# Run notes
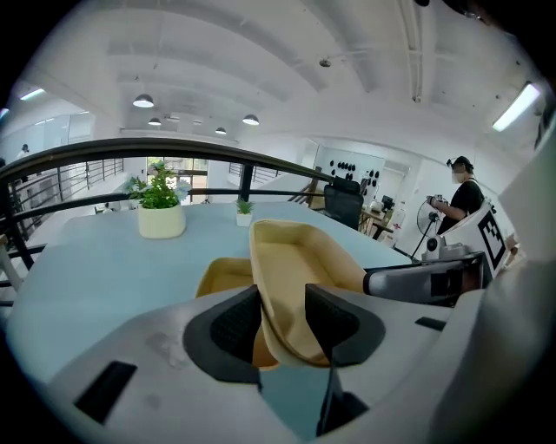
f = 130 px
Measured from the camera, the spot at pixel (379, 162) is 3.637 m away.
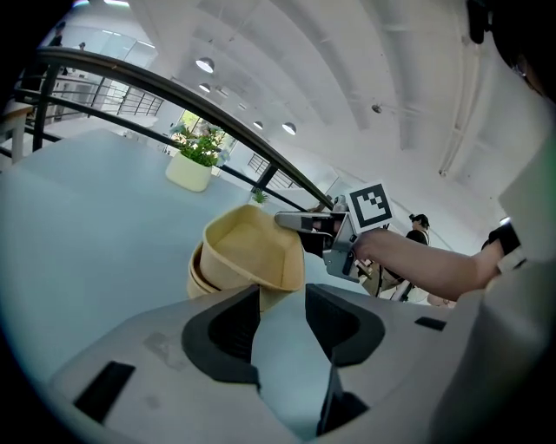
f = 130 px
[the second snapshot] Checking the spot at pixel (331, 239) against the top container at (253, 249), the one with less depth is the top container at (253, 249).
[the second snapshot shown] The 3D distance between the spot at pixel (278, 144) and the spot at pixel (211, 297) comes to 6.424 m.
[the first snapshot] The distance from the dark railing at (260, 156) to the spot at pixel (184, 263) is 0.670 m.
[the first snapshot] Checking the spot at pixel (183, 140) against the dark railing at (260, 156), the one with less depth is the spot at pixel (183, 140).
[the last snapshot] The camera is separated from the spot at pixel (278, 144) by 5.447 m.
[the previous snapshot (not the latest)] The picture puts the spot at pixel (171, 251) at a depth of 0.236 m.
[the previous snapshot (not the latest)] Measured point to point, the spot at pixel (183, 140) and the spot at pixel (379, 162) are 5.203 m apart.
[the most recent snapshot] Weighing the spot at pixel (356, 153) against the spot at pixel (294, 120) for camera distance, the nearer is the spot at pixel (356, 153).
